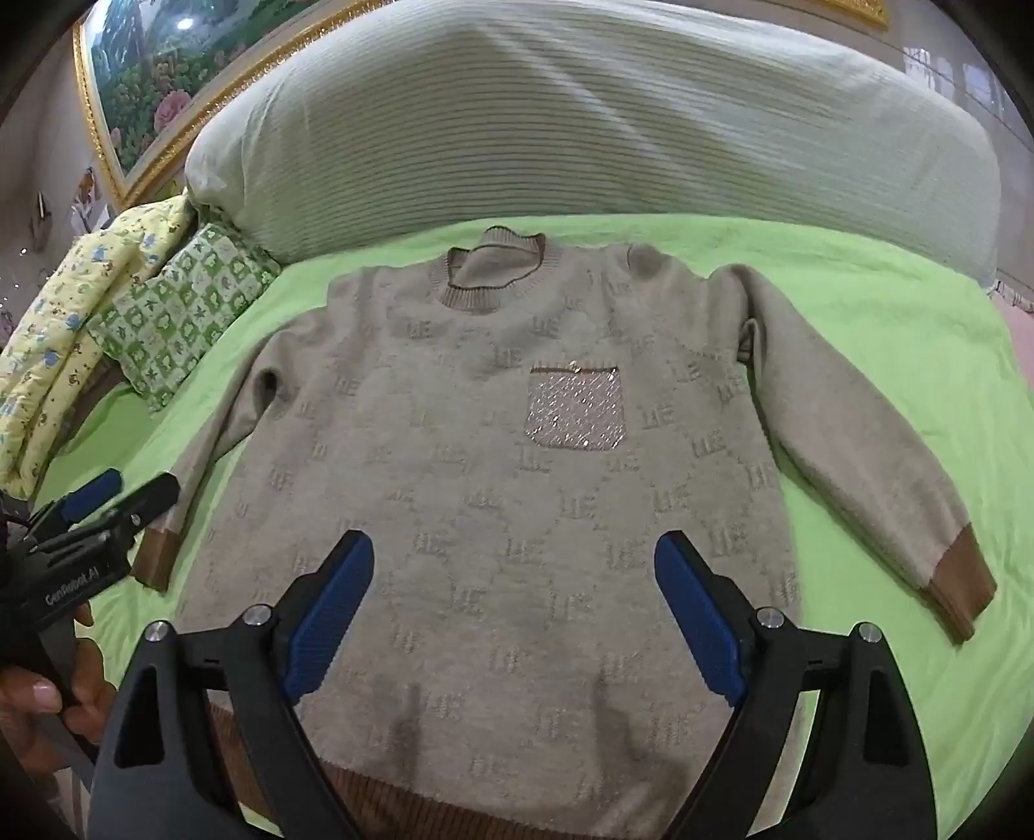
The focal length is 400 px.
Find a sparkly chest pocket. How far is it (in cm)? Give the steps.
Pixel: (576, 408)
Opposite edges: (529, 402), (623, 408)
Size in the image = sqrt((623 - 529)^2 + (408 - 402)^2) = 94 px
True size: about 6.6 cm
Depth = focal length * true size / size in the image = 400 * 6.6 / 94 = 28.1 cm
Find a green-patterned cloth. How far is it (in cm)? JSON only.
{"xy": [181, 311], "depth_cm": 46.4}
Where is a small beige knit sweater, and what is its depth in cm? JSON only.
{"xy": [517, 453], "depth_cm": 25.6}
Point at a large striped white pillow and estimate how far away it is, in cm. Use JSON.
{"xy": [614, 130], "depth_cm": 35.9}
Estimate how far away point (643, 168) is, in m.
0.387
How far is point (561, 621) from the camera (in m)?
0.180
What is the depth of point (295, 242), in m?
0.528
